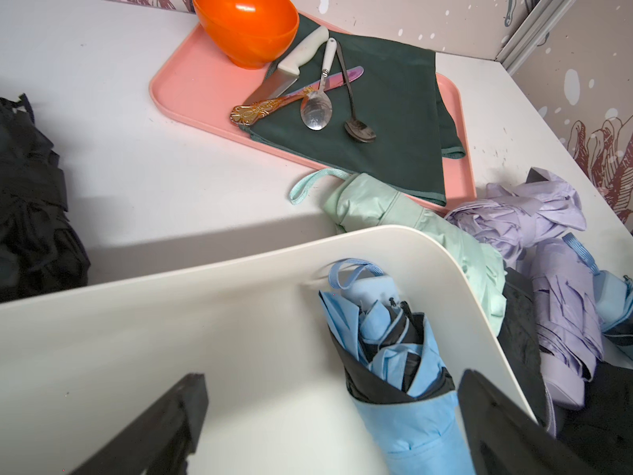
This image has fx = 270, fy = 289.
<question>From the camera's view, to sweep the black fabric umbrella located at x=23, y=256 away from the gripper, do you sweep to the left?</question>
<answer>Yes.</answer>
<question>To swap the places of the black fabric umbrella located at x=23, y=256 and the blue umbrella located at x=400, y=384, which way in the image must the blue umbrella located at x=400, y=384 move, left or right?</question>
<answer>Left.</answer>
